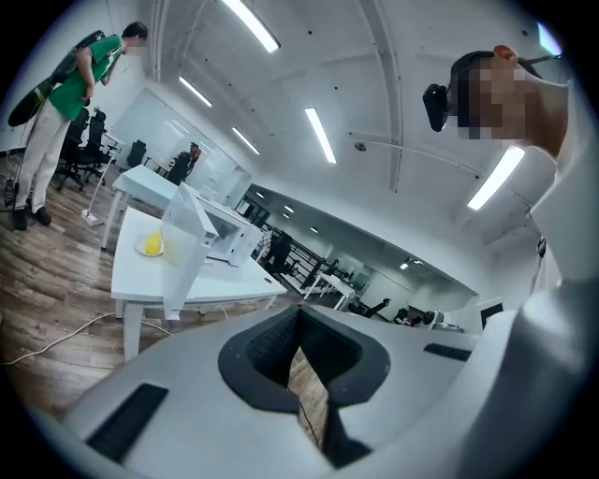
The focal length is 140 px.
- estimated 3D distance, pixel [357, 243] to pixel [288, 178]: 346 cm
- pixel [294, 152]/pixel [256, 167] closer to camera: pixel [294, 152]
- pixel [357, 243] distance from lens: 498 cm
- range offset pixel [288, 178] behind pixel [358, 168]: 153 cm
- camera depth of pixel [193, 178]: 412 cm
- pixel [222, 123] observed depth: 385 cm
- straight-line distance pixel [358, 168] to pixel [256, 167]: 437 cm
